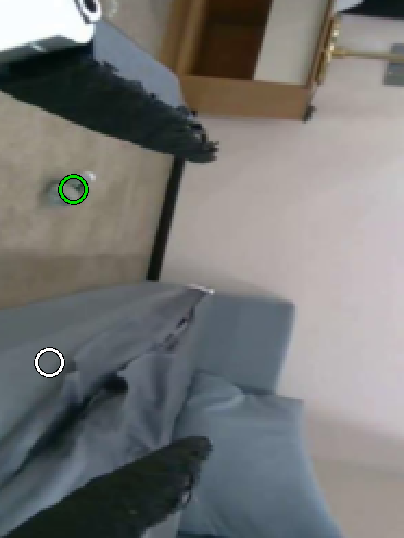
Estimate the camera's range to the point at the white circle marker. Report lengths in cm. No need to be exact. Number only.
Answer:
43
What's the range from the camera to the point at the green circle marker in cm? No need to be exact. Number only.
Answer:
84
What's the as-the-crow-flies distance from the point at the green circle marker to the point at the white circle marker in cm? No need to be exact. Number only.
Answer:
53
